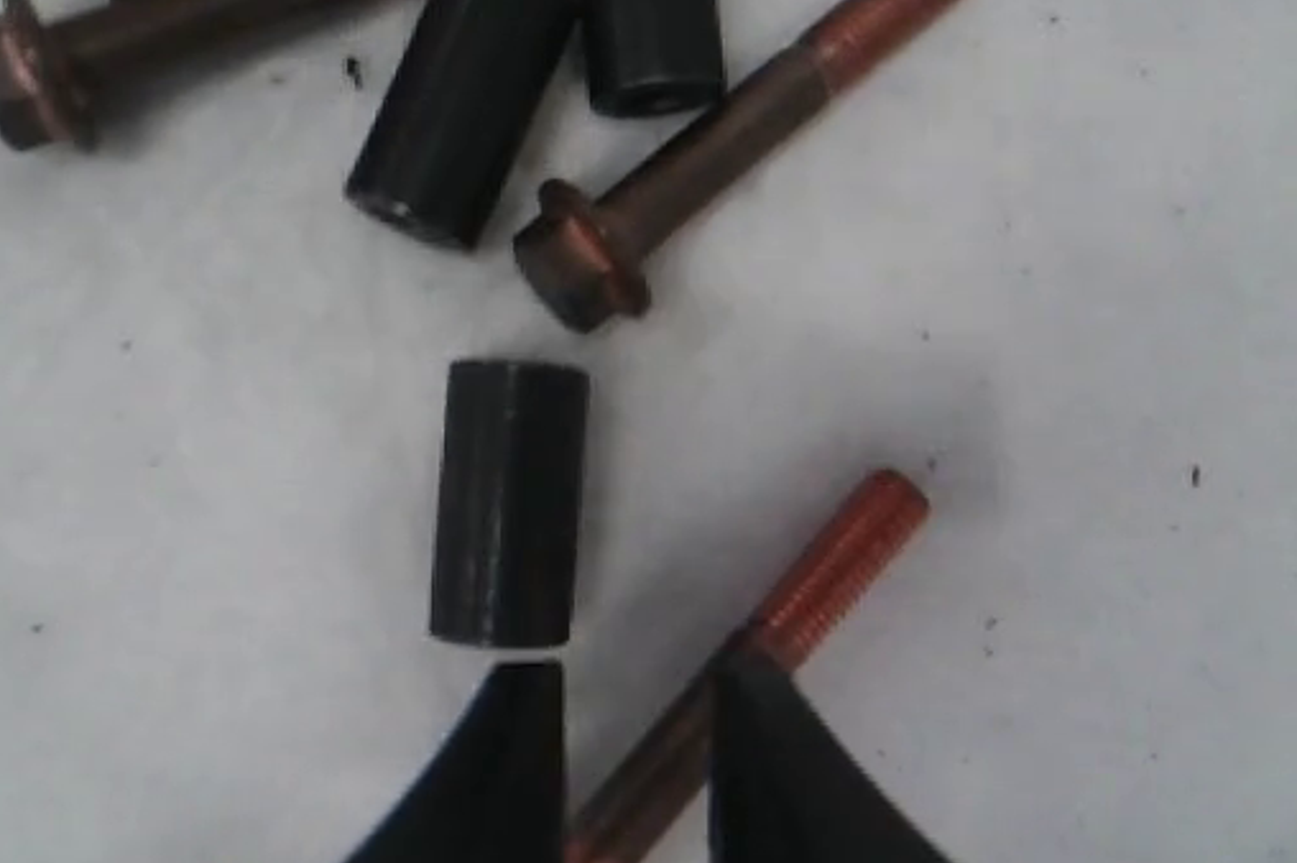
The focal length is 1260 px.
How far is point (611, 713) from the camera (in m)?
0.165
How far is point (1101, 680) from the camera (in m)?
0.176
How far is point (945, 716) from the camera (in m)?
0.172
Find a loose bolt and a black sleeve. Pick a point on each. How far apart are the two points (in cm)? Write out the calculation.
Loose bolt: pixel (818, 583), depth ≈ 16.3 cm
Black sleeve: pixel (504, 501), depth ≈ 15.0 cm
Difference across the image ≈ 4.1 cm
Depth difference = 16.3 − 15.0 = 1.3 cm
Total distance = √(difference across the image² + depth difference²) = √(4.1² + 1.3²) = 4.3 cm
